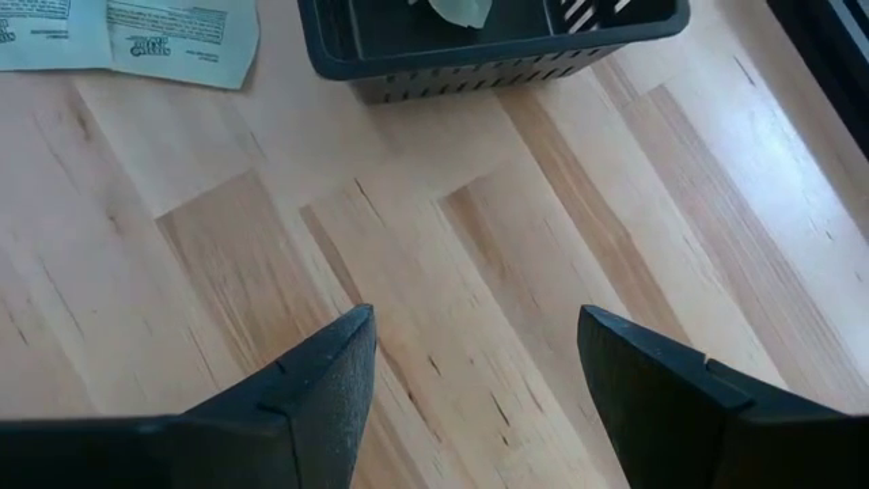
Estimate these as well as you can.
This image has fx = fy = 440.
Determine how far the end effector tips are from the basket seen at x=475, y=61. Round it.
Approximately 7 centimetres.

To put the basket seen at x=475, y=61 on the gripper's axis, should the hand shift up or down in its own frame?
Up.

